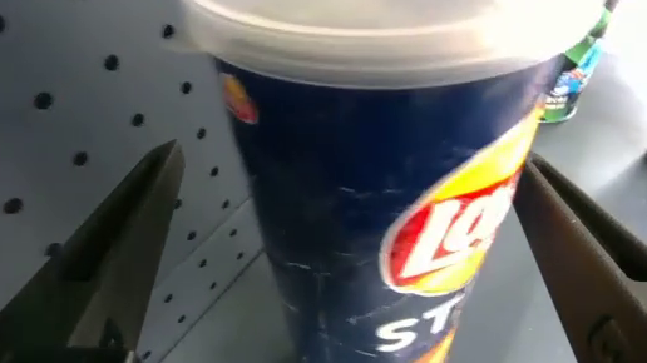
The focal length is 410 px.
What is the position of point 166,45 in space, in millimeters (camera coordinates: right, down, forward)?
(-60, -52, 153)

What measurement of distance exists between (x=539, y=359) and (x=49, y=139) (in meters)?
0.238

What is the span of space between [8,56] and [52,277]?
77mm

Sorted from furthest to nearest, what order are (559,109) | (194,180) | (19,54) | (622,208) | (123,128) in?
(559,109) > (622,208) > (194,180) > (123,128) > (19,54)

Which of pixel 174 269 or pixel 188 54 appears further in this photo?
pixel 174 269

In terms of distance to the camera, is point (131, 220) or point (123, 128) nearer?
point (131, 220)

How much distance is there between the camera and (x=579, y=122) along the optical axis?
1.100 feet

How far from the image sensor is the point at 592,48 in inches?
11.28

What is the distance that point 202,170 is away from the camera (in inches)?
7.54

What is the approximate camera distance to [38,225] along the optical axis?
138 millimetres

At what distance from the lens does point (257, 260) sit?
26.0cm

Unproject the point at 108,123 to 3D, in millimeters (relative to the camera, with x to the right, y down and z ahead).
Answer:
(-78, -21, 146)

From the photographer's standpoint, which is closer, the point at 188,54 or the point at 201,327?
the point at 188,54

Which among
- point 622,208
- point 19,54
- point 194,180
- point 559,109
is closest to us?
point 19,54

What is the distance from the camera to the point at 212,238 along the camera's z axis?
0.707ft

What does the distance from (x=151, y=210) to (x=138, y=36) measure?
77 mm

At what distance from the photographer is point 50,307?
70 mm

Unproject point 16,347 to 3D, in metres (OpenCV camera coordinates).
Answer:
(-0.049, 0.027, 0.064)

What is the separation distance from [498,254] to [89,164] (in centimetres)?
22.6

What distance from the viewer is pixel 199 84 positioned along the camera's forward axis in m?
0.172

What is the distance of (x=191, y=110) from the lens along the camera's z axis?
174 mm

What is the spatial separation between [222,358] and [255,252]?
0.211 feet

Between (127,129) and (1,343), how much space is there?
0.102 m
